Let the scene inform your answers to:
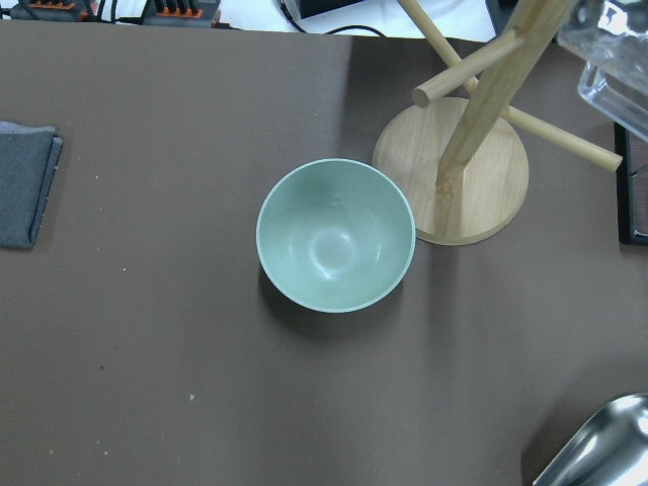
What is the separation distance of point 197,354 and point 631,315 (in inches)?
15.79

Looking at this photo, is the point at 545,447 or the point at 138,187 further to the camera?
the point at 138,187

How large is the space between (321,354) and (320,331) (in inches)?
0.83

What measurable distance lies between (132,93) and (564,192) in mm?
455

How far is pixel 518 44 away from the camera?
24.3 cm

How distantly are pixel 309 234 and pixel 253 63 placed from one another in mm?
203

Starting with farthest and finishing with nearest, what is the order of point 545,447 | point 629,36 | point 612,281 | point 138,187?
point 138,187
point 612,281
point 545,447
point 629,36

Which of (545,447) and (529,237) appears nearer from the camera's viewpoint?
(545,447)

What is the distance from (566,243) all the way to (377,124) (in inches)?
8.58

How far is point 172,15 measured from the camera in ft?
1.975

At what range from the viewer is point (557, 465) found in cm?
38.7

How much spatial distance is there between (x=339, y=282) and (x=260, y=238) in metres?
0.086

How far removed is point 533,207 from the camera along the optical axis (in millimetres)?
456

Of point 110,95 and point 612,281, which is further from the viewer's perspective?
point 110,95

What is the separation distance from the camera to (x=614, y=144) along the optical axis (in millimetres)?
469

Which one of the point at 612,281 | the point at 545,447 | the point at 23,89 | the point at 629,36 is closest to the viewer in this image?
the point at 629,36

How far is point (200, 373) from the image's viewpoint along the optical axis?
1.412 ft

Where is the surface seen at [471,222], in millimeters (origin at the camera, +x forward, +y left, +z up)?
(443, -138, 18)

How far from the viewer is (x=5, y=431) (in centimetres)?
42.5

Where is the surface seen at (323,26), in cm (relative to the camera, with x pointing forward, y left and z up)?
(62.7, 0.2, 28.7)

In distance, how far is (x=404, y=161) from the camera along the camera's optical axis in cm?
45.9

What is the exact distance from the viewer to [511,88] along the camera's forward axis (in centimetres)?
29.5

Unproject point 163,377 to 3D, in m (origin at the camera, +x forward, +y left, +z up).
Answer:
(0.431, 0.149, -0.125)
